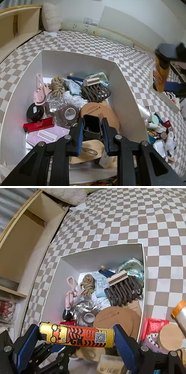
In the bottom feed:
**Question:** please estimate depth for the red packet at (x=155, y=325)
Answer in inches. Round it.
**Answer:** 9

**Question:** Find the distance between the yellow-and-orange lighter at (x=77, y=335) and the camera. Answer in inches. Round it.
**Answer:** 4

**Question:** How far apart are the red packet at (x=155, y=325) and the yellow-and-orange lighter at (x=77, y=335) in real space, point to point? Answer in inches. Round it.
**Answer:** 9

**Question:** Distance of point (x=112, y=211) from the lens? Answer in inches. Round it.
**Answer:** 19

